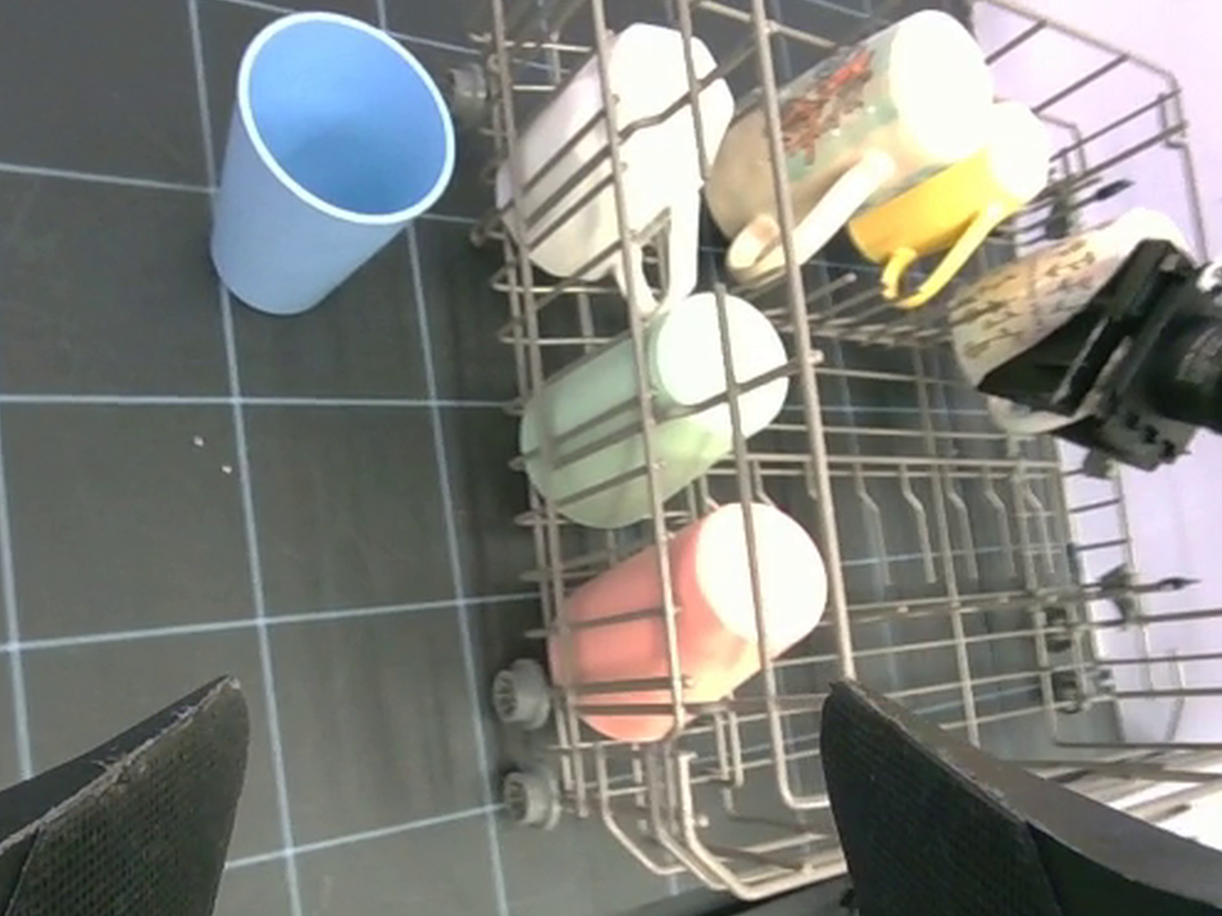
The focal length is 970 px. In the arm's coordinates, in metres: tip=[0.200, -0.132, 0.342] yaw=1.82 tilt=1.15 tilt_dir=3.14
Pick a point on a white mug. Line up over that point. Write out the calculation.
White mug: pixel (894, 107)
Spot straight below the gripper: (176, 763)
Offset right in the image ≈ 0.280 m
Offset up in the image ≈ 0.316 m
Image right, in the arm's axes = (cos(yaw), sin(yaw)) = (cos(1.82), sin(1.82)) = (-0.247, 0.969)
Image up, in the arm's axes = (-sin(yaw), cos(yaw)) = (-0.969, -0.247)
Move = offset right × image right + offset up × image up = 0.280 × (-0.247, 0.969) + 0.316 × (-0.969, -0.247) = (-0.375, 0.193) m
Goal = tip + move = (0.200, -0.132) + (-0.375, 0.193) = (-0.175, 0.061) m
Length of the move = √((-0.375)² + 0.193²) = 0.422 m
Lined up to begin with (within 0.02 m)? 0.422 ≥ 0.02, so no
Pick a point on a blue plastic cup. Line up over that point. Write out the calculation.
Blue plastic cup: pixel (341, 137)
Spot straight below the gripper: (176, 763)
Offset right in the image ≈ 0.037 m
Offset up in the image ≈ 0.278 m
Image right, in the arm's axes = (cos(yaw), sin(yaw)) = (cos(1.82), sin(1.82)) = (-0.247, 0.969)
Image up, in the arm's axes = (-sin(yaw), cos(yaw)) = (-0.969, -0.247)
Move = offset right × image right + offset up × image up = 0.037 × (-0.247, 0.969) + 0.278 × (-0.969, -0.247) = (-0.279, -0.033) m
Goal = tip + move = (0.200, -0.132) + (-0.279, -0.033) = (-0.079, -0.165) m
Length of the move = √((-0.279)² + (-0.033)²) = 0.281 m
Lined up to begin with (within 0.02 m)? 0.281 ≥ 0.02, so no
